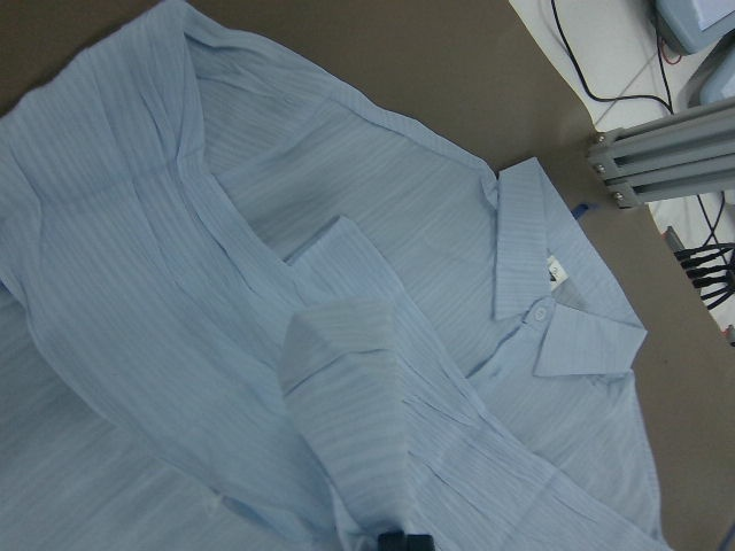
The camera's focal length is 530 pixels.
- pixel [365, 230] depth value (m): 0.385
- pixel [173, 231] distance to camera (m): 0.330
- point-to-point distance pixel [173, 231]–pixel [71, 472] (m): 0.151
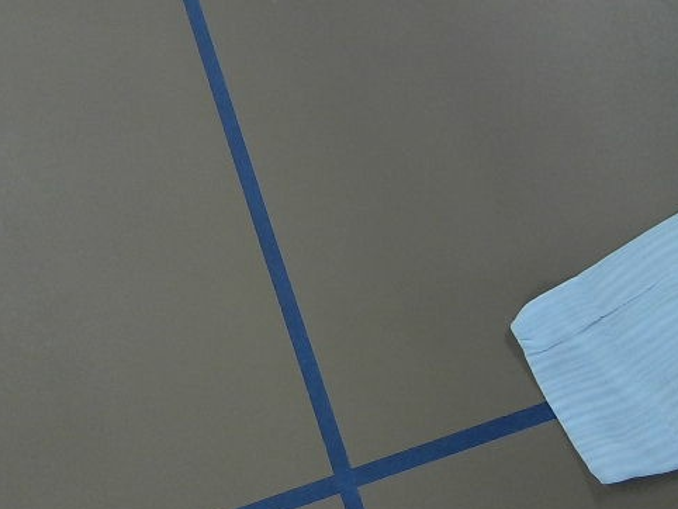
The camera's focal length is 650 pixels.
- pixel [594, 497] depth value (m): 0.338
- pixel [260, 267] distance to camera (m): 0.381
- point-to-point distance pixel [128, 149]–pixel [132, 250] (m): 0.065
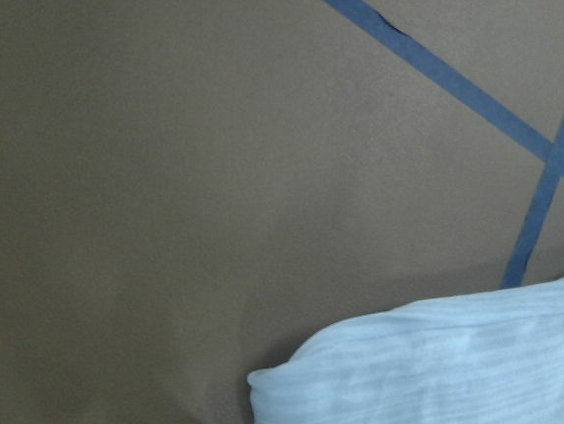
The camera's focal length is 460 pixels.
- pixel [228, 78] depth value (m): 0.157
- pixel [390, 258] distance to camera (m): 0.173
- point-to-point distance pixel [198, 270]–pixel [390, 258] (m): 0.072
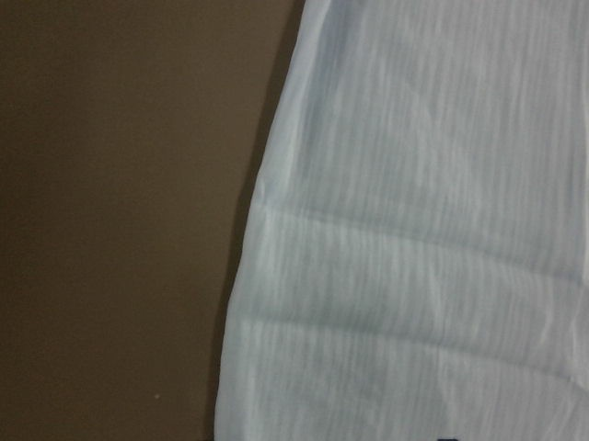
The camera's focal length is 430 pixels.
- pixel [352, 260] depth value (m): 0.173
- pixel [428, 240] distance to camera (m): 0.179
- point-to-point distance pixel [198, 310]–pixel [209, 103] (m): 0.081
